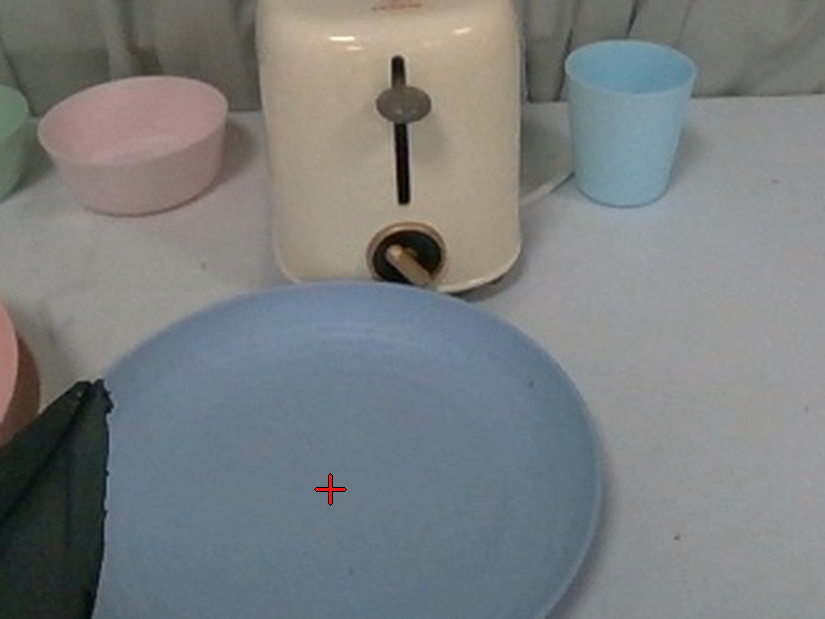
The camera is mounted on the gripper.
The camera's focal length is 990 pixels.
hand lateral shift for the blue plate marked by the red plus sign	left: 35 mm
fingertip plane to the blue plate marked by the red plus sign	218 mm
